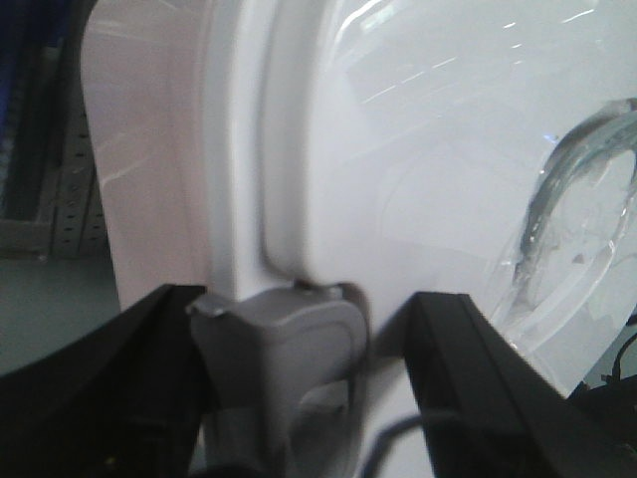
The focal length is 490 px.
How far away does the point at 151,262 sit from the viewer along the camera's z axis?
141mm

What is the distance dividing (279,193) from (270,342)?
27 millimetres

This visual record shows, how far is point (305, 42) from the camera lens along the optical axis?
8.4cm

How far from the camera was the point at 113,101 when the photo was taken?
141 mm

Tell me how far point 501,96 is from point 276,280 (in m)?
0.069

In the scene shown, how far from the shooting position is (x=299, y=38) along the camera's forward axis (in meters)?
0.084

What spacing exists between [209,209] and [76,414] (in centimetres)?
4.2

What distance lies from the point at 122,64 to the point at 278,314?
0.281ft

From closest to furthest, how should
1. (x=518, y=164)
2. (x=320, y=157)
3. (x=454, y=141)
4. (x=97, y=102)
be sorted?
(x=320, y=157)
(x=454, y=141)
(x=518, y=164)
(x=97, y=102)

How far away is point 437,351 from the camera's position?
0.091 metres

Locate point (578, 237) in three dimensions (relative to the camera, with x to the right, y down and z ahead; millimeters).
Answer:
(99, 7, 182)

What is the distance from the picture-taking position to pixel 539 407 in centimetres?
7.3

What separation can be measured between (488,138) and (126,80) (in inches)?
3.66

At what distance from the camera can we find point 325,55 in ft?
0.277

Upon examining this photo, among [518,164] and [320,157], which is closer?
[320,157]

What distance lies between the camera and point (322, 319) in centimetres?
9.3

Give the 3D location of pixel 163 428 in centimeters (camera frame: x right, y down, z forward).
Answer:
(-2.1, 3.1, 7.3)

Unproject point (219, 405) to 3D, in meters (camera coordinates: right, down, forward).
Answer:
(-0.017, 0.037, 0.098)

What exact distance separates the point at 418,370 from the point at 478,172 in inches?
2.09

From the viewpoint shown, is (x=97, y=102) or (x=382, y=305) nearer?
(x=382, y=305)

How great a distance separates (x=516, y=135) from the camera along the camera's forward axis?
0.130 metres

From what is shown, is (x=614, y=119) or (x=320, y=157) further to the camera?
(x=614, y=119)

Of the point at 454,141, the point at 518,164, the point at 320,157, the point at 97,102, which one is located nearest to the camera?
the point at 320,157
